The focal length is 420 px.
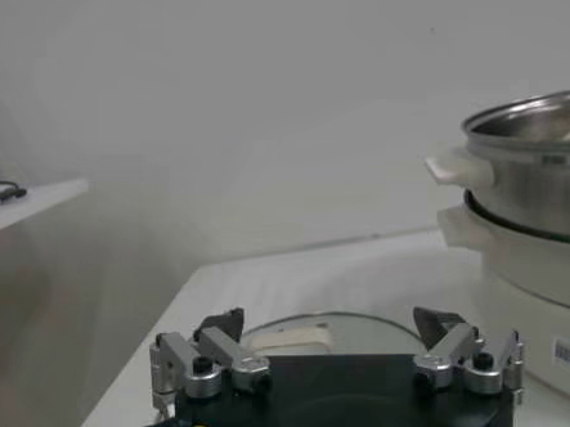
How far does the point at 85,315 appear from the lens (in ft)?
2.90

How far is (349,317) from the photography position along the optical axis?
52.2 centimetres

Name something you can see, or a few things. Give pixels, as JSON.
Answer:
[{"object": "cover", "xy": [291, 340]}]

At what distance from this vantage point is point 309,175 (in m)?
0.73

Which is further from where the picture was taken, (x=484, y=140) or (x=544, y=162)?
(x=484, y=140)

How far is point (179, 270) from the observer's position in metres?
0.82

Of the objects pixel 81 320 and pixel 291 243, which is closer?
pixel 291 243

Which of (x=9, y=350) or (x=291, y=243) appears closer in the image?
(x=291, y=243)

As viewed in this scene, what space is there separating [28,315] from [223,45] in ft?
2.24

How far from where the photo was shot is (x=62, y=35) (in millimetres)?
711

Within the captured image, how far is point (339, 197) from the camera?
0.74 metres

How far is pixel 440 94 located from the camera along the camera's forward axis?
2.182ft

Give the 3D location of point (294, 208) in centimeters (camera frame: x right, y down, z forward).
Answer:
(1.7, -0.8, 75.7)

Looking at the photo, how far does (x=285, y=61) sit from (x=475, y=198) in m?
0.43

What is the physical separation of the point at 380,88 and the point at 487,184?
391 mm

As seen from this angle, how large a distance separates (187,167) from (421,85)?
41.9 centimetres

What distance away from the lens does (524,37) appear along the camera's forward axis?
622 millimetres

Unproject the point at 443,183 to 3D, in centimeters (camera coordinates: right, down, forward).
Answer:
(13.3, -2.5, 34.6)
